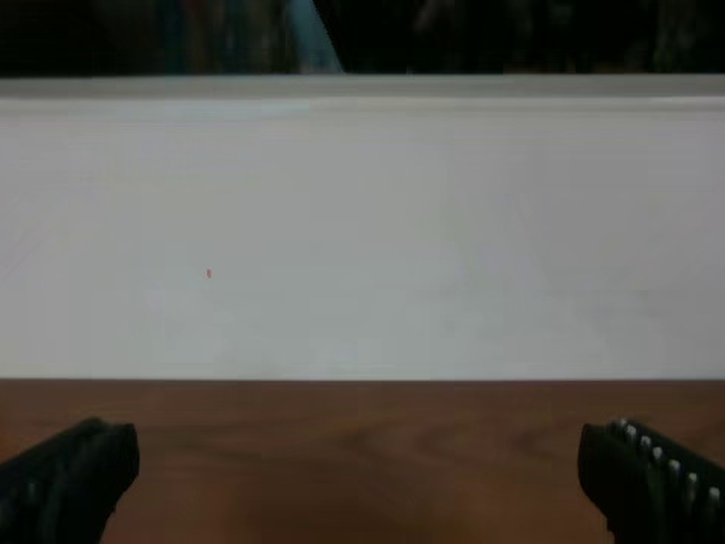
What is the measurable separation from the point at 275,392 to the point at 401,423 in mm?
171

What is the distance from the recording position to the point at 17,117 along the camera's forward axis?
495 millimetres

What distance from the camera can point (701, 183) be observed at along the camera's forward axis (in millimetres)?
522

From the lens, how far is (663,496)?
0.08 metres

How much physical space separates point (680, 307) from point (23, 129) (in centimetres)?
77.4

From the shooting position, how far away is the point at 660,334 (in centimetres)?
62.3

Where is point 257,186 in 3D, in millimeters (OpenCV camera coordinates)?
(-113, -92, 528)

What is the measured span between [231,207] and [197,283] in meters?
0.11

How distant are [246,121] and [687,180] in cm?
46.8

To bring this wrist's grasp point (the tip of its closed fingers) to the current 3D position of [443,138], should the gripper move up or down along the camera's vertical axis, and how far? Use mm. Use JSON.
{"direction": "up", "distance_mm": 170}

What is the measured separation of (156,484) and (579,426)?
49.5 centimetres

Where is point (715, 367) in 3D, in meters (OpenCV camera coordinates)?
(0.471, 0.128, 0.650)

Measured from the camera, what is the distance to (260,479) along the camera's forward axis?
536mm

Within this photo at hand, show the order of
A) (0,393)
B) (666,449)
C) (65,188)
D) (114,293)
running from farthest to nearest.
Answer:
(0,393) → (114,293) → (65,188) → (666,449)

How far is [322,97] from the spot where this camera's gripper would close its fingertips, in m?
0.45

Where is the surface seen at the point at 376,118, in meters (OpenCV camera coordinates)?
(0.014, -0.154, 0.493)

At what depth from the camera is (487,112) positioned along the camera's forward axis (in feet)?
1.60

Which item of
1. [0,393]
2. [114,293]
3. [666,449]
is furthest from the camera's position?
[0,393]

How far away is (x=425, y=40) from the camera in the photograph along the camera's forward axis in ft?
1.63

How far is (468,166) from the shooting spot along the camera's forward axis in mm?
515

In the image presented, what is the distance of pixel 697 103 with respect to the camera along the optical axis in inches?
19.02

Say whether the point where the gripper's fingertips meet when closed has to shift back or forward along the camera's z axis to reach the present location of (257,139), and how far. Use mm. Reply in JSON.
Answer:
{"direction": "forward", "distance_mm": 408}

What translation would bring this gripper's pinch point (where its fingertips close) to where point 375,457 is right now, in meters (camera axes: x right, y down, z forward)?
(0.015, 0.178, 0.466)

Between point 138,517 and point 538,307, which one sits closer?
point 138,517

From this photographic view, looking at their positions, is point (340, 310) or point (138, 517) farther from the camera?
point (340, 310)

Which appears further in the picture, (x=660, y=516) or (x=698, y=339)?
(x=698, y=339)

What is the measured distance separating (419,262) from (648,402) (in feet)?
1.17
